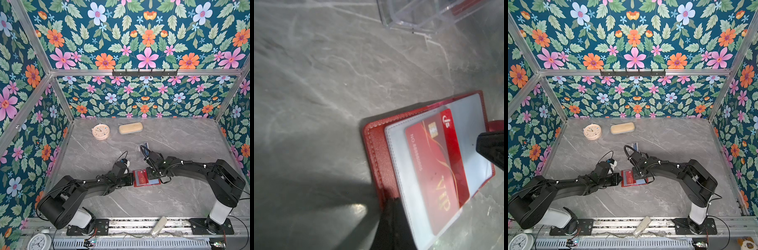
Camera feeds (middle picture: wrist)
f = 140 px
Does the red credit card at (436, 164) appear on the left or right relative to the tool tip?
Hmm, right.
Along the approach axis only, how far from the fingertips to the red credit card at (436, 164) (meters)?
Approx. 0.034 m.
